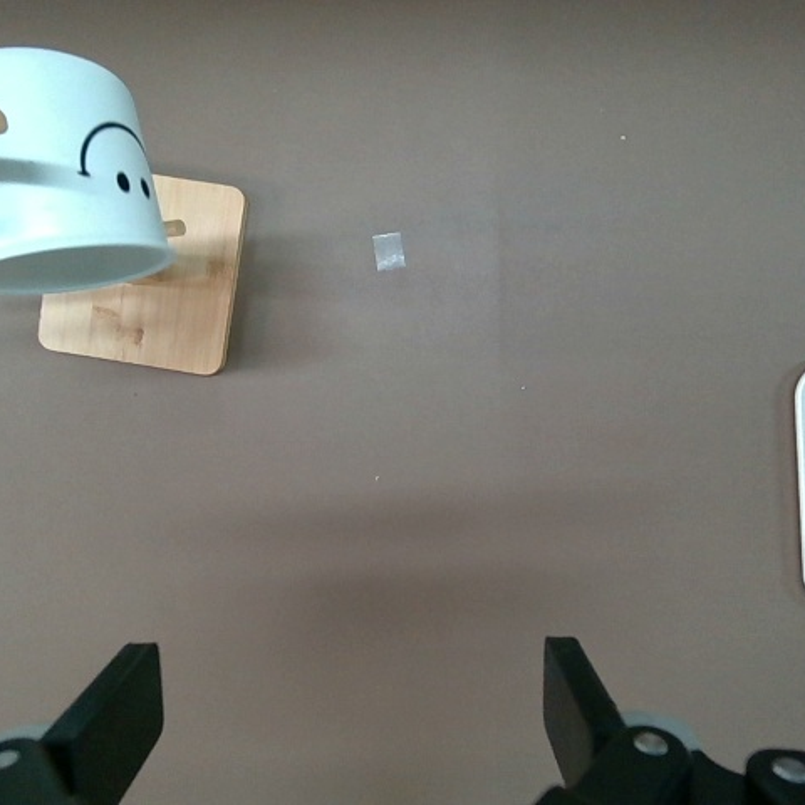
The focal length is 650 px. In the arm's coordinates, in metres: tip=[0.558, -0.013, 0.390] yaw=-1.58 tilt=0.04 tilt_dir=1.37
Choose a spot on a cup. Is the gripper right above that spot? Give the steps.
Cup: pixel (51, 202)
Spot straight below the gripper: (405, 445)
Offset right in the picture ~ -0.132 m
Offset up in the picture ~ 0.141 m
Picture right, in the arm's axes = (cos(yaw), sin(yaw)) = (cos(-1.58), sin(-1.58)) = (-0.009, -1.000)
Picture up, in the arm's axes = (-sin(yaw), cos(yaw)) = (1.000, -0.009)
Move = offset right * picture right + offset up * picture up = -0.132 * (-0.009, -1.000) + 0.141 * (1.000, -0.009) = (0.142, 0.131) m
Target = tip + move = (0.558, -0.013) + (0.142, 0.131) = (0.700, 0.118) m
Length of the move = sqrt(0.142**2 + 0.131**2) = 0.193 m
Lined up (within 0.02 m)? 0.193 >= 0.02, so no
